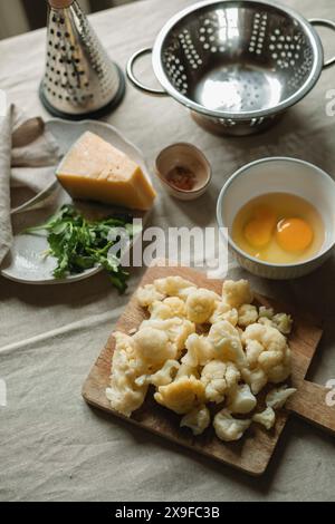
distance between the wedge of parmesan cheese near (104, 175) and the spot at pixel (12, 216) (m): 0.129
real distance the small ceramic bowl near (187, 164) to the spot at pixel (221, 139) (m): 0.066
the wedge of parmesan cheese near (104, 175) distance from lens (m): 1.033
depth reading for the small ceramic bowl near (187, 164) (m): 1.075
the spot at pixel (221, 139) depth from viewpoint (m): 1.109
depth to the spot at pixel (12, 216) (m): 1.070
